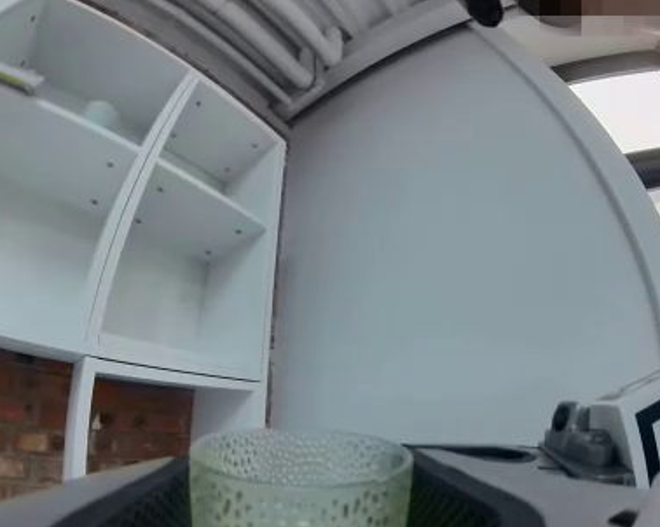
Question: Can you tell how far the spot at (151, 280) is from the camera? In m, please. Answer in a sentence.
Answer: The z-distance from the camera to the spot at (151, 280) is 0.528 metres.

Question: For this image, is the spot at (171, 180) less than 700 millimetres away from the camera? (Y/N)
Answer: Y.

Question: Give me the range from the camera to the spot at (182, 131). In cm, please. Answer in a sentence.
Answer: In camera coordinates, the spot at (182, 131) has a depth of 63.5 centimetres.

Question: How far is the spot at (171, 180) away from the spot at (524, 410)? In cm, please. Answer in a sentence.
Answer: The actual distance between the spot at (171, 180) and the spot at (524, 410) is close to 78.8 centimetres.

